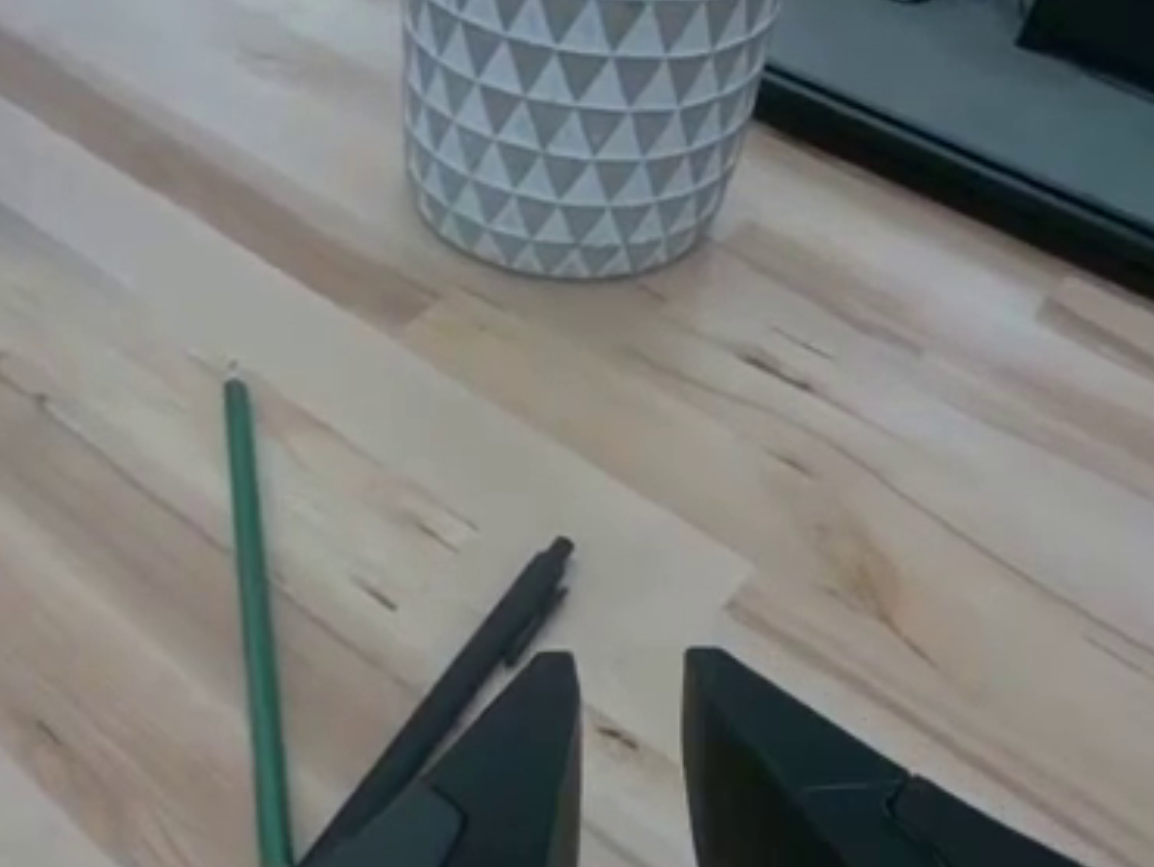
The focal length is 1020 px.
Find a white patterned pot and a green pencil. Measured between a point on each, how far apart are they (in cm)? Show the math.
White patterned pot: pixel (581, 42), depth ≈ 31.0 cm
Green pencil: pixel (251, 541), depth ≈ 29.3 cm
Gap in the image plane ≈ 18.0 cm
Depth gap = 31.0 − 29.3 = 1.7 cm
Total distance = √(gap in the image plane² + depth gap²) = √(18.0² + 1.7²) = 18.1 cm
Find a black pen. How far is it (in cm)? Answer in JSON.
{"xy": [534, 597], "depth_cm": 28.4}
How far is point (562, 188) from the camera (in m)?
0.35
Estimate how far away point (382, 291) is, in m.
0.37
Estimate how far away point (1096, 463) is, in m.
0.35
